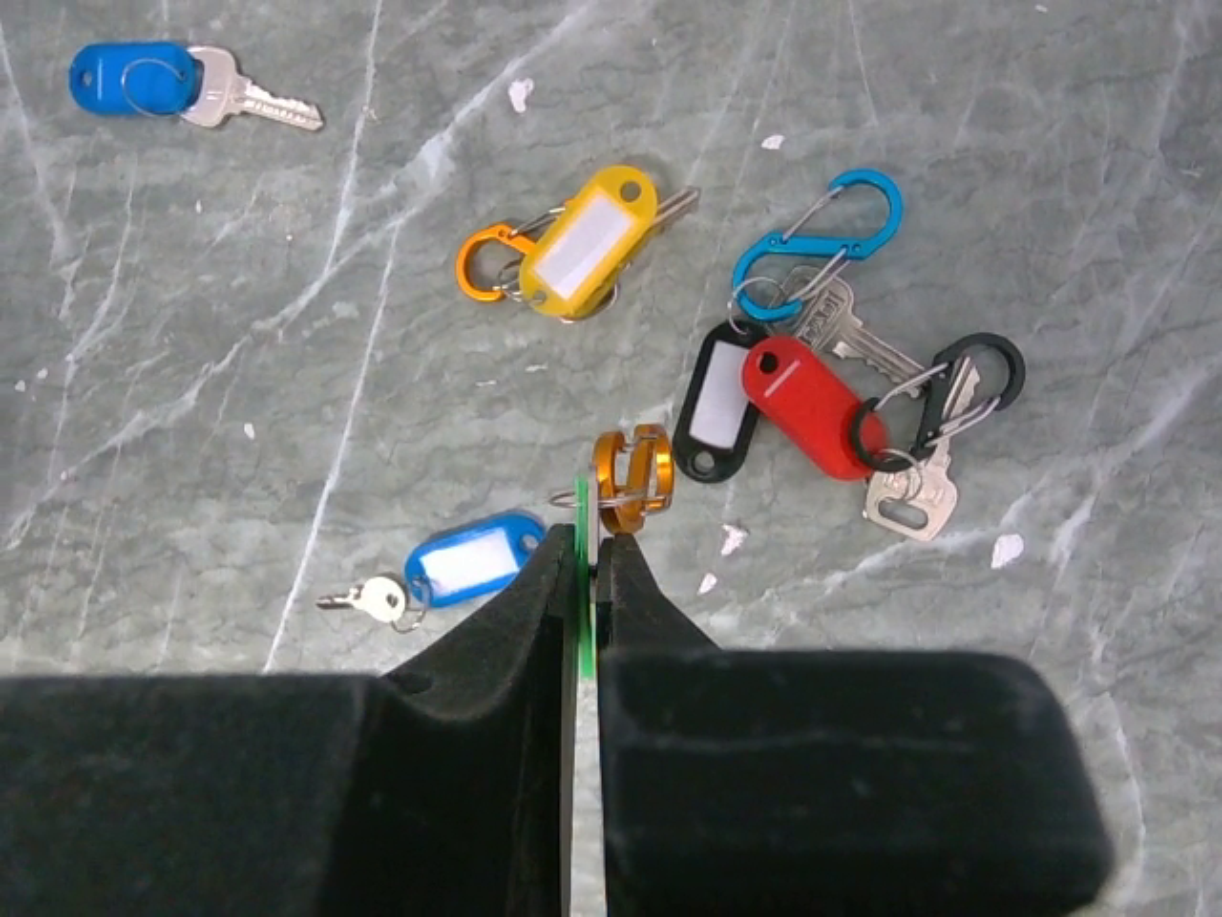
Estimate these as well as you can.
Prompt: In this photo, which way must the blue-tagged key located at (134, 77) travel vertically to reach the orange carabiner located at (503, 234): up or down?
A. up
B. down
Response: B

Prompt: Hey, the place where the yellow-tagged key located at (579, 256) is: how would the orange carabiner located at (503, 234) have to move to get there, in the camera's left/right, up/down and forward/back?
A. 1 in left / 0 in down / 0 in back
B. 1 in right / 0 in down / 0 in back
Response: B

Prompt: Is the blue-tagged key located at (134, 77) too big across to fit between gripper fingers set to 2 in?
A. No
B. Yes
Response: A

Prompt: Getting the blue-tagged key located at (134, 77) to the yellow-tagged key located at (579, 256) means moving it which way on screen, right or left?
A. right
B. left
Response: A

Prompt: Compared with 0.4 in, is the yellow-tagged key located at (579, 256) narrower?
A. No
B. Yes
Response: A

